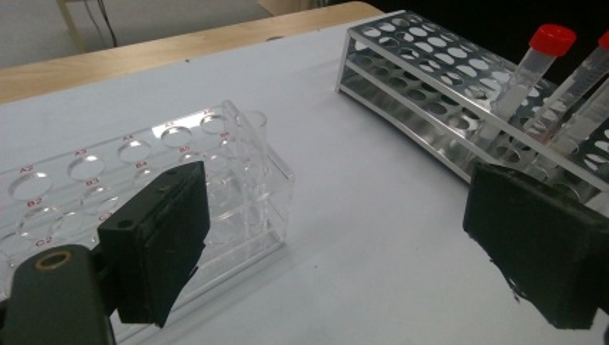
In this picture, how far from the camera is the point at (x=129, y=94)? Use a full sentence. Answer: From where the picture was taken, the point at (x=129, y=94) is about 31.2 centimetres away.
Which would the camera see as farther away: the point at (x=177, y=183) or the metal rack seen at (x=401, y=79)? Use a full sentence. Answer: As for the point at (x=177, y=183) and the metal rack seen at (x=401, y=79), the farther away is the metal rack seen at (x=401, y=79).
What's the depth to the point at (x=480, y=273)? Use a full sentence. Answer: Relative to the camera, the point at (x=480, y=273) sits at a depth of 22.6 centimetres.
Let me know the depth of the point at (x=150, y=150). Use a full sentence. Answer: Relative to the camera, the point at (x=150, y=150) sits at a depth of 17.3 centimetres.
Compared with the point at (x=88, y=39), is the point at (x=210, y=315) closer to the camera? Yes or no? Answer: Yes
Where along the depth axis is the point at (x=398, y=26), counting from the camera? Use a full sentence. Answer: The distance from the camera to the point at (x=398, y=26) is 31.9 centimetres.
